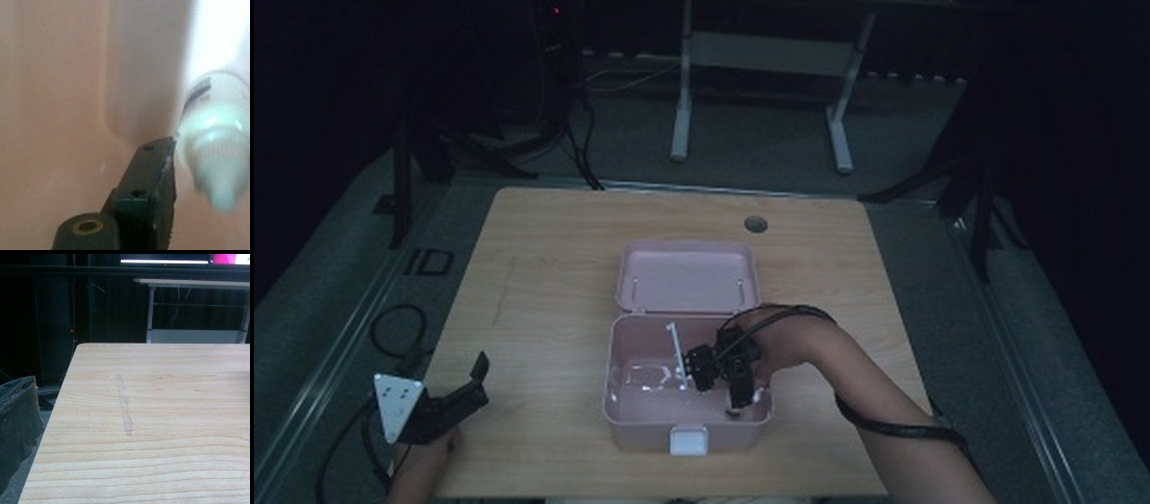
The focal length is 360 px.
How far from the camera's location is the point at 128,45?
0.165 meters

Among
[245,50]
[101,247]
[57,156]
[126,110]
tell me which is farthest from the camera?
[57,156]

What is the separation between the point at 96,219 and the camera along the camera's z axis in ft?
0.241

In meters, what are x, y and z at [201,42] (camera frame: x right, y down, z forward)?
(0.033, -0.036, 0.156)

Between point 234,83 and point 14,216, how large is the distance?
148mm

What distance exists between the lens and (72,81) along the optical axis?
179 mm

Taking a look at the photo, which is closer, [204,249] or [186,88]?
[186,88]

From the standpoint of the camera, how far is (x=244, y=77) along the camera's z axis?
0.515 ft

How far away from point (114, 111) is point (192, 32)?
0.175 feet

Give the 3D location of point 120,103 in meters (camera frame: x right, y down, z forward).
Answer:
(-0.001, -0.010, 0.177)

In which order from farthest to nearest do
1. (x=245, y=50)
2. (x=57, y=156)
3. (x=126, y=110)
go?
(x=57, y=156) → (x=126, y=110) → (x=245, y=50)

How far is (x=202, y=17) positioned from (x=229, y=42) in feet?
0.050

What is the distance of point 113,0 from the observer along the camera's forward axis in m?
0.160

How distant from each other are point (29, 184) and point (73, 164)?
0.100ft

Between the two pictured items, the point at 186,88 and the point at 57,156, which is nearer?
the point at 186,88

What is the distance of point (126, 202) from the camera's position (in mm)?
74

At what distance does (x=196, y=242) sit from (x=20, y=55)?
13.3cm

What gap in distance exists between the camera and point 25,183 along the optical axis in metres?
0.210

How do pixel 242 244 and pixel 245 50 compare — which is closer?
pixel 245 50

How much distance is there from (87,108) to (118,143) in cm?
2.3

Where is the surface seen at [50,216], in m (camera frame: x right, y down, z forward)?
(-0.041, 0.053, 0.216)

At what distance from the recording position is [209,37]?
155 millimetres

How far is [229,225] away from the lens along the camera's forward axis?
0.625ft
